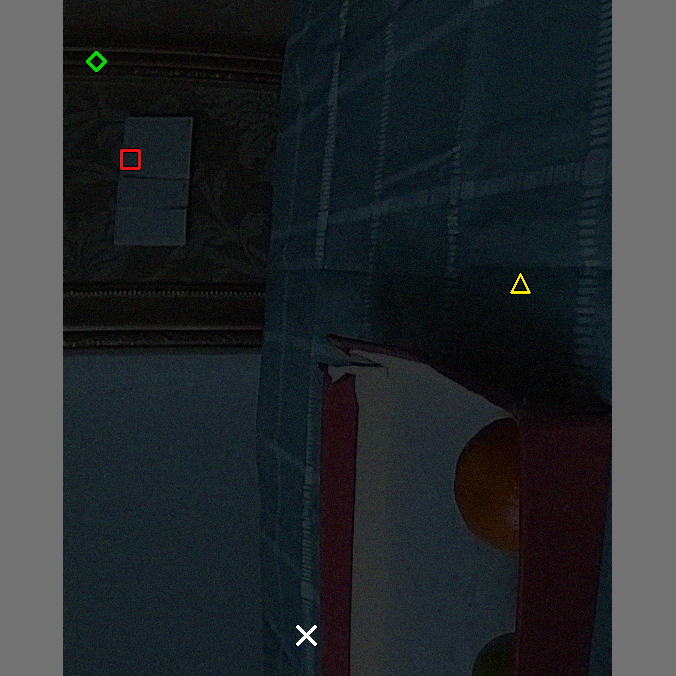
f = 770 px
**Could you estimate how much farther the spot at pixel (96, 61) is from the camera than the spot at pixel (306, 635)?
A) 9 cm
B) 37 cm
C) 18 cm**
B) 37 cm

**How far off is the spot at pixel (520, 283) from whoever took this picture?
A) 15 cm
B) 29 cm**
B) 29 cm

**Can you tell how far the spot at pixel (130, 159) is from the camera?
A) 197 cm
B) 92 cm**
B) 92 cm

